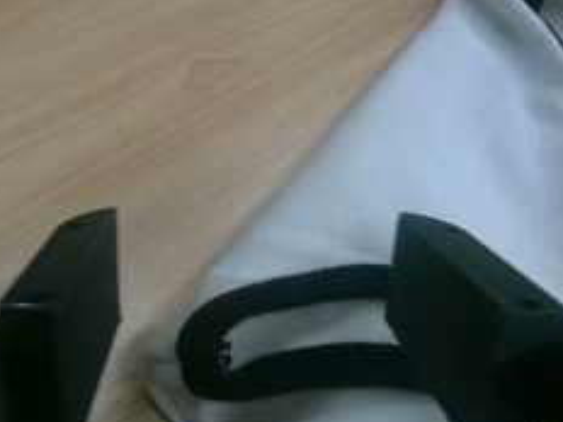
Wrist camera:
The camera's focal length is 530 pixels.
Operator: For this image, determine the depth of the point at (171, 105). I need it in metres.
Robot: ~0.155 metres
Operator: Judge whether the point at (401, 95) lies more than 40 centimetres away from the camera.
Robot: no
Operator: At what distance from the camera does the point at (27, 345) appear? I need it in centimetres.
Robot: ~6.2 centimetres
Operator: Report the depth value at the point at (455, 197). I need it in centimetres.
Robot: ~14.9 centimetres
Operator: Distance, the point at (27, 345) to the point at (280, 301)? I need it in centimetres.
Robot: ~5.4 centimetres
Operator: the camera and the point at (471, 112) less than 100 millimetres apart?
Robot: no
